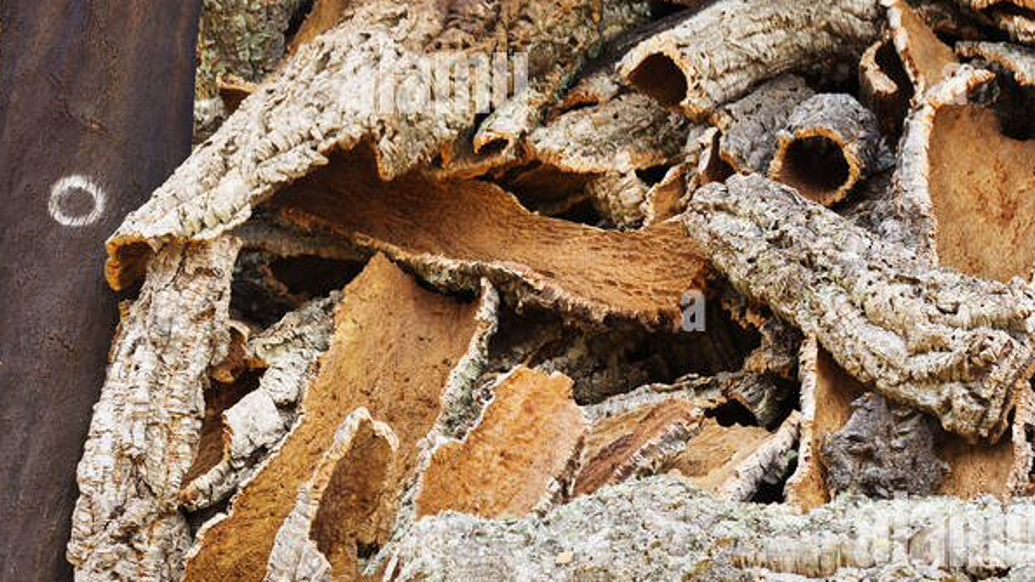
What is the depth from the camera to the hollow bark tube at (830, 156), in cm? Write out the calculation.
Edge pixels: (858, 101), (798, 192)
Physical span parallel to the image plane ≈ 21.6 cm
Apparent span = √((858 − 798)² + (192 − 101)²) = 109 px
Focal length ≈ 1740 px
Depth = focal length × physical span ÷ apparent span = 1740 × 21.6 ÷ 109 = 344.8 cm
